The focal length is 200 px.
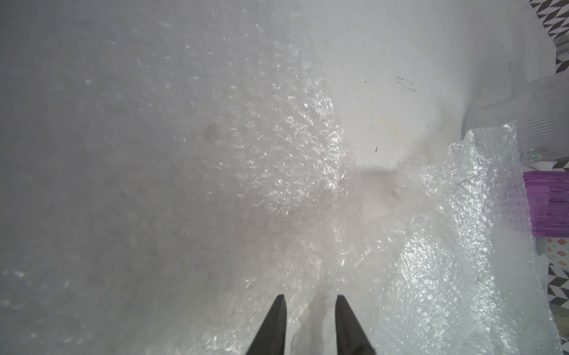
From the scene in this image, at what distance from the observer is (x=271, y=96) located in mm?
130

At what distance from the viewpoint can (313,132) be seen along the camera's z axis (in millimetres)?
154

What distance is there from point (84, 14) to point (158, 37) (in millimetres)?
29

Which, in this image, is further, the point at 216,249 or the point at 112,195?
the point at 216,249

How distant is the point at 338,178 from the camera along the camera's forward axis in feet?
0.527

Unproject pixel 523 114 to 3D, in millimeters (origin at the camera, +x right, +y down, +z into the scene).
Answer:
(297, -84, 256)

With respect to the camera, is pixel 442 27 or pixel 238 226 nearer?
pixel 238 226

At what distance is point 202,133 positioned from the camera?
0.112m

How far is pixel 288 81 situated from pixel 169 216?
0.108m

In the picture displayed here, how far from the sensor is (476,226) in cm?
21.1

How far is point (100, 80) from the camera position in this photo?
0.096m

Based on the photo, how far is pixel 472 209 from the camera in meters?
0.210

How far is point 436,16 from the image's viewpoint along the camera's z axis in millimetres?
248

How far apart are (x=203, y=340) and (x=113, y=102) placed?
134 millimetres

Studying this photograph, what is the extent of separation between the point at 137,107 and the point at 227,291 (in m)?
0.111

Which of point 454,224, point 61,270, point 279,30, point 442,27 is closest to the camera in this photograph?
point 61,270

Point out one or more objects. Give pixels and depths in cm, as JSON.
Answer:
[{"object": "bubble wrap", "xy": [277, 153], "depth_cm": 13.3}]

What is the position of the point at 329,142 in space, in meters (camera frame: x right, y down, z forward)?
(0.030, -0.031, 0.162)
